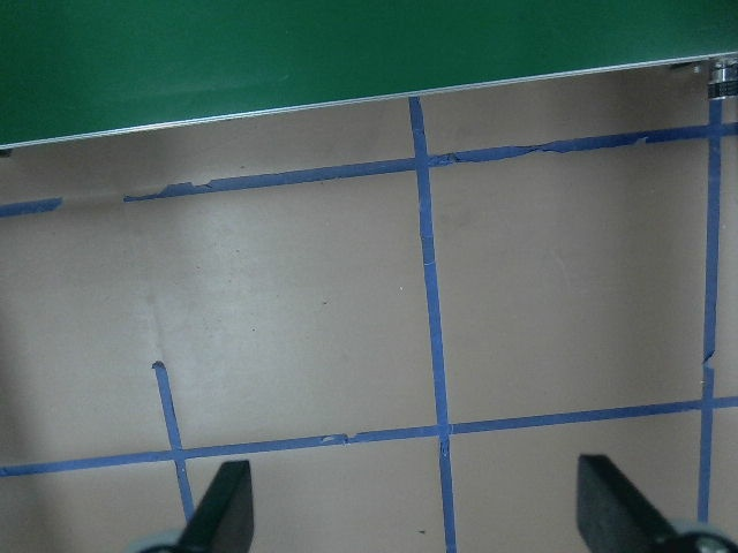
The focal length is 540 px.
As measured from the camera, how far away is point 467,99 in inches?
16.52

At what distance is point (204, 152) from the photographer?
429 mm

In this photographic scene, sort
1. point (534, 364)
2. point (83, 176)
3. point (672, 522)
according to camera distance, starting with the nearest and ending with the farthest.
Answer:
point (83, 176)
point (534, 364)
point (672, 522)

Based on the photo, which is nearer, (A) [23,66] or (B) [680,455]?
(A) [23,66]

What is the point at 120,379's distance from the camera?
0.473m

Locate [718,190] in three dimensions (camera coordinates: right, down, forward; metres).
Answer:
(0.285, -0.072, 0.436)

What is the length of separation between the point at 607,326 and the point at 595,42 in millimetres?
235

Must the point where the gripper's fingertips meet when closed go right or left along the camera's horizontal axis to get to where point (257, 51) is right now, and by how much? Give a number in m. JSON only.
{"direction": "left", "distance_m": 0.086}

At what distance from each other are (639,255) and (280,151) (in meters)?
0.309

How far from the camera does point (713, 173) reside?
43.3 centimetres

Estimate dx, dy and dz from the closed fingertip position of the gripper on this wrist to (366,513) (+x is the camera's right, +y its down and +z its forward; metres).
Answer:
(-0.017, 0.164, 0.345)

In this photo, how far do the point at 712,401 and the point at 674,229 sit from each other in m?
0.165

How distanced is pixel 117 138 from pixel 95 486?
319 mm

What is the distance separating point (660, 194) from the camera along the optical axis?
0.437 metres

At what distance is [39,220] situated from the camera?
0.441 m

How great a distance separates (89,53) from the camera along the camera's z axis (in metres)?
0.349

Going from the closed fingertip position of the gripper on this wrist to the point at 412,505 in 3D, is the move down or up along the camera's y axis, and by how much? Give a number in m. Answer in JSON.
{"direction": "down", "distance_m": 0.156}

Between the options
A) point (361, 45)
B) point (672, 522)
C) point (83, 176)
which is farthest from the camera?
point (672, 522)

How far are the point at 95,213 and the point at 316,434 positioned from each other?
268 mm

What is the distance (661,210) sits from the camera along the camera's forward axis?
1.445 feet

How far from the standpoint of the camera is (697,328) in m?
0.464

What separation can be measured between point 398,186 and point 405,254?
0.057 meters

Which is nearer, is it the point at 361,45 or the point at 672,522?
the point at 361,45

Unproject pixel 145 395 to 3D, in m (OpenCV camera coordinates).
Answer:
(-0.200, 0.105, 0.476)

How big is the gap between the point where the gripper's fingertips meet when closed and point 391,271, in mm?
298

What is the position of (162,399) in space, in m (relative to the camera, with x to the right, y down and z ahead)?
(-0.186, 0.108, 0.477)

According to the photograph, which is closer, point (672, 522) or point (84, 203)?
point (84, 203)
